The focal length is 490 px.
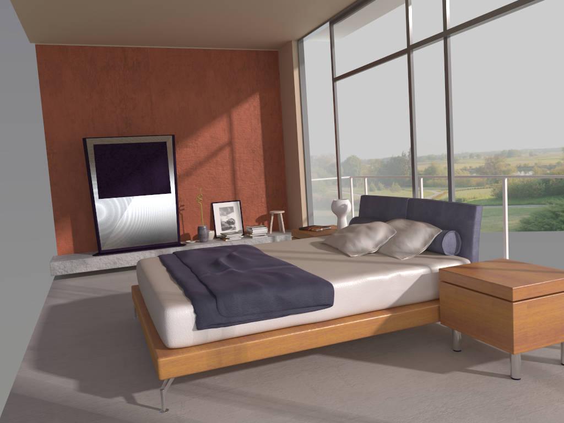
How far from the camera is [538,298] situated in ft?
9.18

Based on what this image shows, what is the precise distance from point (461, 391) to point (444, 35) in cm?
308

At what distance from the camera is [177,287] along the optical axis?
3225mm

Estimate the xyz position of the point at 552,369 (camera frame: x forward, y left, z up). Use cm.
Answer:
(294, -162, -95)

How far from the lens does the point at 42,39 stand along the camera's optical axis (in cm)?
639

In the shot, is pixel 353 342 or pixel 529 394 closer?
pixel 529 394

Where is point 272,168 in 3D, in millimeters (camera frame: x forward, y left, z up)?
(7878, 147, 697)

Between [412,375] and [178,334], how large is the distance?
1.43 meters

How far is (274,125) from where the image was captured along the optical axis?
309 inches

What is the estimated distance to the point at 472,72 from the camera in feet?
72.1

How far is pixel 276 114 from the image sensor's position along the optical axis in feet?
25.7

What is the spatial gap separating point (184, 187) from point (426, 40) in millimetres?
4177

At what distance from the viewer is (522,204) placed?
71.9 feet

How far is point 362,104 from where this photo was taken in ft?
77.6

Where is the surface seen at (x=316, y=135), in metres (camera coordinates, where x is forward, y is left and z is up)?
(24.52, -1.73, 3.80)

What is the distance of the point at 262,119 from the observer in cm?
776

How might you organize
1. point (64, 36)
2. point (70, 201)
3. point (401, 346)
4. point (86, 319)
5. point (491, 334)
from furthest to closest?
point (70, 201)
point (64, 36)
point (86, 319)
point (401, 346)
point (491, 334)

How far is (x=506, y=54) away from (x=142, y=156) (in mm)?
19830

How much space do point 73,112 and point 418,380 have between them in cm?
586

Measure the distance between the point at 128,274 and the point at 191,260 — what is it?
2945mm

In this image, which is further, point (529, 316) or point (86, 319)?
point (86, 319)

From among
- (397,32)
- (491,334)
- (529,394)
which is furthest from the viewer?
(397,32)

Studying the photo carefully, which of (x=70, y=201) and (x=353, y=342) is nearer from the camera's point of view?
(x=353, y=342)
